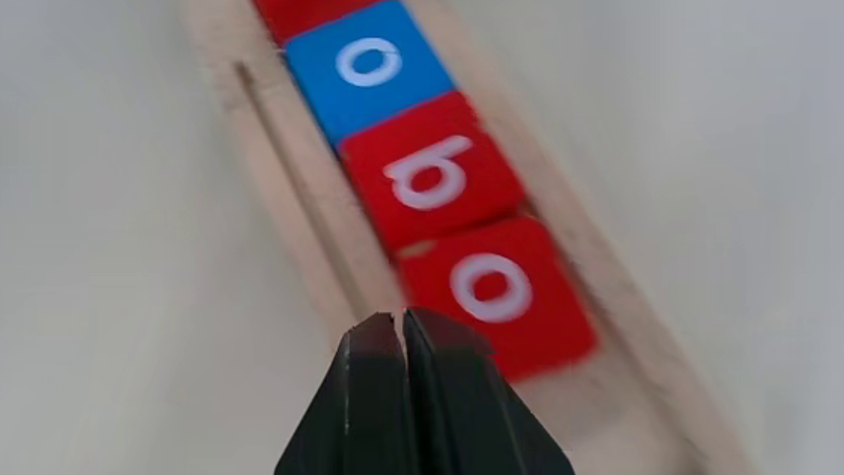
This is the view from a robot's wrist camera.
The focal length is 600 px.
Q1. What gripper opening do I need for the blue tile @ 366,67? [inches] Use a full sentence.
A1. The blue tile @ 366,67 is roughly 1.2 in across.

